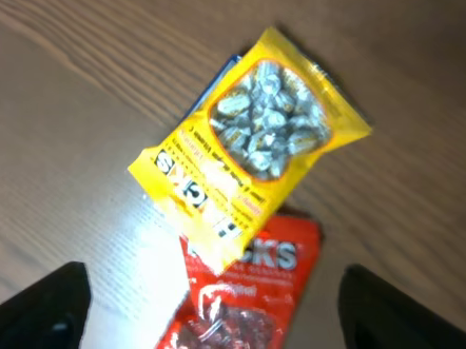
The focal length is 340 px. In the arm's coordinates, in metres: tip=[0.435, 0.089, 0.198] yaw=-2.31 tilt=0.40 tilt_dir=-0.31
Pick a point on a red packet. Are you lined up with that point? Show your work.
Red packet: pixel (235, 311)
Spot straight below the gripper: (247, 188)
Gap right in the image ≈ -0.007 m
Gap up in the image ≈ -0.100 m
Image right, in the arm's axes = (cos(yaw), sin(yaw)) = (cos(-2.31), sin(-2.31)) = (-0.674, -0.739)
Image up, in the arm's axes = (-sin(yaw), cos(yaw)) = (0.739, -0.674)
Move = gap right · image right + gap up · image up = -0.007 · (-0.674, -0.739) + (-0.100) · (0.739, -0.674) = (-0.069, 0.073) m
Goal = tip + move = (0.435, 0.089) + (-0.069, 0.073) = (0.366, 0.162) m
Length of the move = √((-0.069)² + 0.073²) = 0.100 m
Lined up (within 0.02 m)? 0.100 ≥ 0.02, so no
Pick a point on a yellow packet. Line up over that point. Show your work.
Yellow packet: pixel (275, 117)
Spot straight below the gripper: (247, 188)
Gap right in the image ≈ 0.019 m
Gap up in the image ≈ 0.051 m
Image right, in the arm's axes = (cos(yaw), sin(yaw)) = (cos(-2.31), sin(-2.31)) = (-0.674, -0.739)
Image up, in the arm's axes = (-sin(yaw), cos(yaw)) = (0.739, -0.674)
Move = gap right · image right + gap up · image up = 0.019 · (-0.674, -0.739) + 0.051 · (0.739, -0.674) = (0.025, -0.048) m
Goal = tip + move = (0.435, 0.089) + (0.025, -0.048) = (0.460, 0.041) m
Length of the move = √(0.025² + (-0.048)²) = 0.054 m
Already lined up (within 0.02 m)? 0.054 ≥ 0.02, so no
